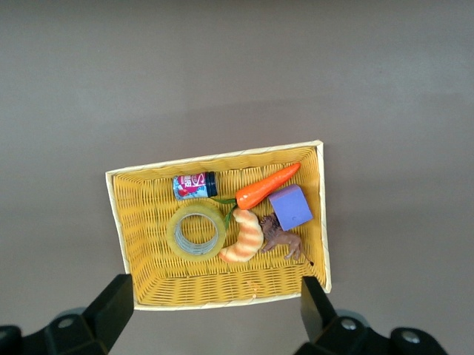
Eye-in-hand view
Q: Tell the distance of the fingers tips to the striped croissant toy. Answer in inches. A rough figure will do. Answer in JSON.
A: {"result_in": 16}
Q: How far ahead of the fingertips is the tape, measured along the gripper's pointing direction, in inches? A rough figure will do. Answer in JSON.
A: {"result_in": 15}
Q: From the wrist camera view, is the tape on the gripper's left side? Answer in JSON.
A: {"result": true}
